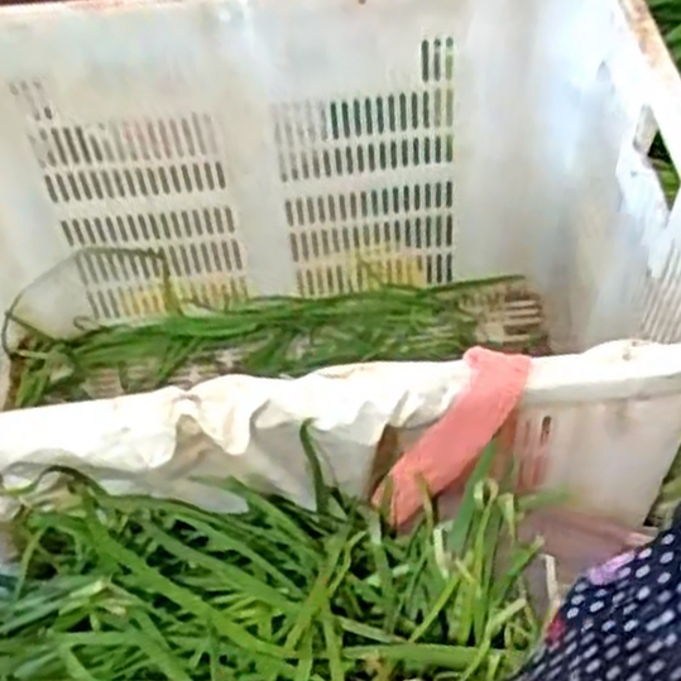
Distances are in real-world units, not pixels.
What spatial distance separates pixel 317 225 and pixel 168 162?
16.3cm

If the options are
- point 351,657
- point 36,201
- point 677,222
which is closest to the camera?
point 351,657

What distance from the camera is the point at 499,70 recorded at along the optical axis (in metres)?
0.94

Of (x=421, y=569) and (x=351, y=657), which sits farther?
(x=421, y=569)

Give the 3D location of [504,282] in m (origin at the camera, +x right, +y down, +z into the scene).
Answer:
(0.182, -0.062, 1.104)

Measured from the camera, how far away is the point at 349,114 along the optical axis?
961 millimetres

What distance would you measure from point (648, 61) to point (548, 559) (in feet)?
1.40

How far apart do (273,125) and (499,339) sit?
33.4 cm

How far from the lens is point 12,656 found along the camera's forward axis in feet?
2.02

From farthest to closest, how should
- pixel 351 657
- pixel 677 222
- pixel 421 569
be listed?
pixel 677 222 → pixel 421 569 → pixel 351 657

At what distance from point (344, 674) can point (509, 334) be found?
0.63 meters

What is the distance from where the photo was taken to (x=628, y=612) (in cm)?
31.1

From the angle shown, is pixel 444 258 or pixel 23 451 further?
pixel 444 258

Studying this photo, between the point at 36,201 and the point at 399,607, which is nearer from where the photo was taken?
the point at 399,607

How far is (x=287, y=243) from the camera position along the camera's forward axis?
3.486ft

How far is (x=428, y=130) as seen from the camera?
3.233ft

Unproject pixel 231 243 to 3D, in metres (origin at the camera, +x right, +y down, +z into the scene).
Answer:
(-0.112, -0.098, 1.052)

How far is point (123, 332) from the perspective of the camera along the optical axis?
109.1 cm

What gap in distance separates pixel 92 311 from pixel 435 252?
37.2cm

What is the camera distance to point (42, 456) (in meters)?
0.57

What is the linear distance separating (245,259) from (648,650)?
2.676 ft

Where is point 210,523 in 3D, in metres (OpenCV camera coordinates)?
(-0.082, 0.115, 0.614)

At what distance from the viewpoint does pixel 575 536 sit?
0.56m
